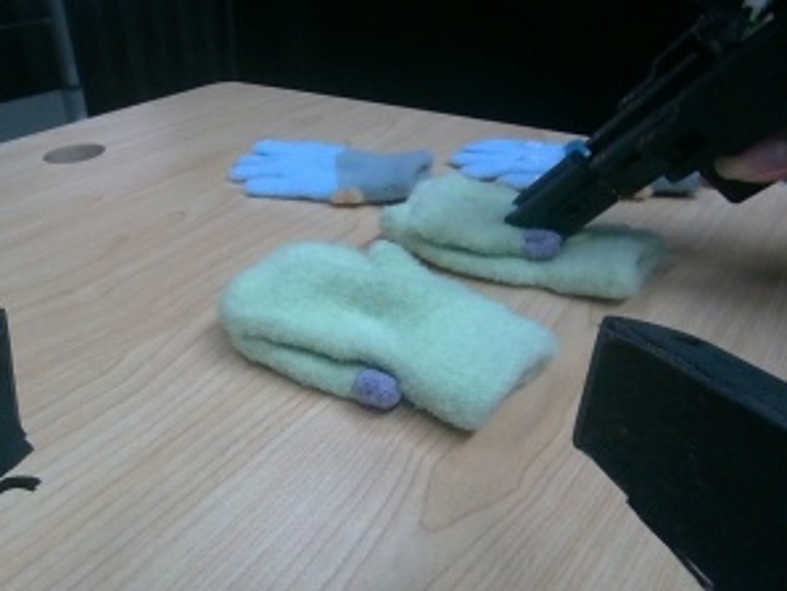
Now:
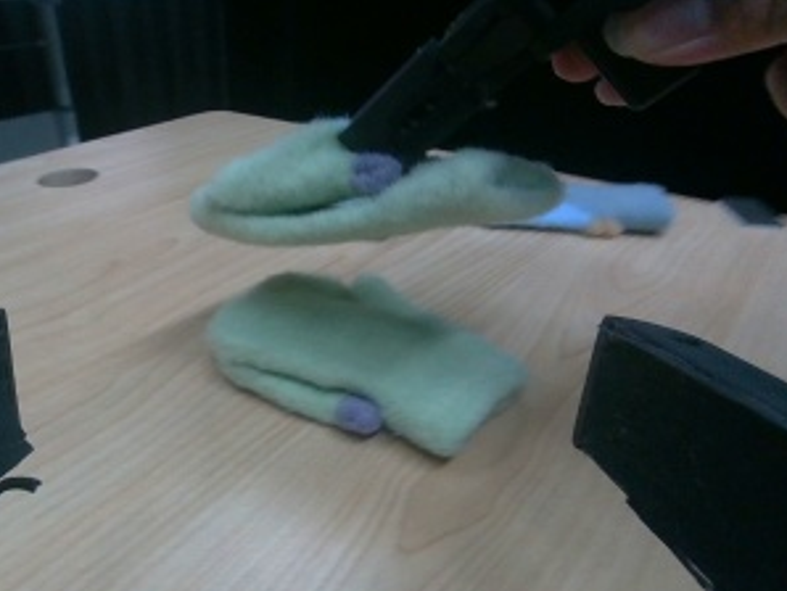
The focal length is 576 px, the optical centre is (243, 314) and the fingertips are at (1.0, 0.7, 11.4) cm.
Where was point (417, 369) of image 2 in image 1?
[438, 340]
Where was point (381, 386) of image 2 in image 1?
[400, 358]
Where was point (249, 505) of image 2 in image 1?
[264, 482]
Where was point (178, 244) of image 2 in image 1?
[187, 216]
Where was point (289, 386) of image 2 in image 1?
[304, 359]
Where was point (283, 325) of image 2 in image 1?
[297, 297]
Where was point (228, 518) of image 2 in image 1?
[242, 496]
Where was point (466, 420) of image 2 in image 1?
[490, 392]
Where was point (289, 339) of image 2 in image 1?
[303, 310]
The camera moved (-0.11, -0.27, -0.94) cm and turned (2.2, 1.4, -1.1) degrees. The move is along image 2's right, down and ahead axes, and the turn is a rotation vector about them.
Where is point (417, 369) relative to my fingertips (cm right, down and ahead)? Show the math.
Same point in image 1: (438, 340)
Lens distortion: small
With the camera's turn undone = (438, 340) rotated by (-2.2, -1.4, 1.1) degrees = (422, 366)
Shift in x = 422 − 417 = 5 px, too small to triangulate
Depth by eye ≈ 20.6 cm
Right of the camera = (x − centre x) × depth ÷ focal length = (417 − 243) × 20.6 ÷ 576 = 6.2 cm
Down from the camera = (y − centre y) × depth ÷ focal length = (369 − 314) × 20.6 ÷ 576 = 2.0 cm
Offset = (right, down, depth) − fingertips = (6.2, 2.0, 20.6) − (1.0, 0.7, 11.4) = (5.2, 1.3, 9.2) cm
Is that point where the fingertips would close? no
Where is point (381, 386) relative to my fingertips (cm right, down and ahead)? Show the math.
Same point in image 1: (400, 358)
Lens distortion: small
With the camera's turn undone = (400, 358) rotated by (-2.2, -1.4, 1.1) degrees = (384, 383)
Shift in x = 384 − 381 = 3 px, too small to triangulate
Depth by eye ≈ 20.1 cm
Right of the camera = (x − centre x) × depth ÷ focal length = (381 − 243) × 20.1 ÷ 576 = 4.8 cm
Down from the camera = (y − centre y) × depth ÷ focal length = (386 − 314) × 20.1 ÷ 576 = 2.5 cm
Offset = (right, down, depth) − fingertips = (4.8, 2.5, 20.1) − (1.0, 0.7, 11.4) = (3.8, 1.8, 8.7) cm
Is that point where the fingertips would close? no
